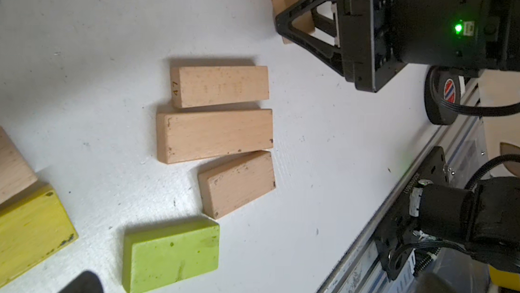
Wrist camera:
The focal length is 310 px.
Give an estimate of the overall length of the green block seen at (170, 256). Give it in mm. A rough figure will do.
Answer:
60 mm
How far from the camera would you say the green block seen at (170, 256) is in mm? A rough figure will do.
Answer:
194 mm
